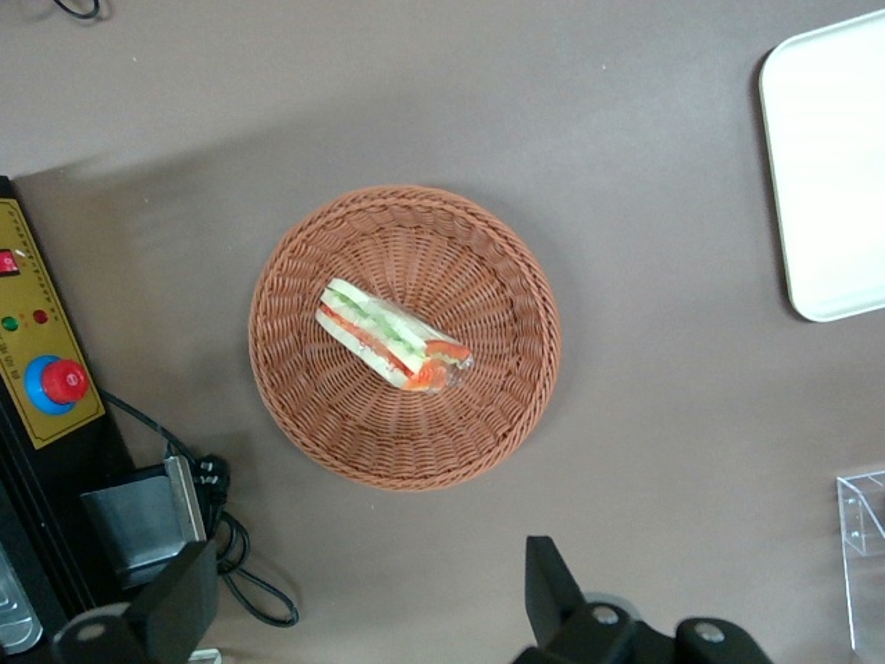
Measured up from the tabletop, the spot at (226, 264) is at 0.0 inches.
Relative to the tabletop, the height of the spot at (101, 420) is 1.3 inches.
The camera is 21.2 inches above the tabletop.
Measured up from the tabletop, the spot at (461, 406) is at 0.7 inches.
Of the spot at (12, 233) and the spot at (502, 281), the spot at (12, 233) is higher.
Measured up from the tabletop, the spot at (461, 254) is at 0.7 inches.
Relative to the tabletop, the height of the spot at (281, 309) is 1.4 inches.
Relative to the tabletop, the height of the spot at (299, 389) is 1.1 inches.
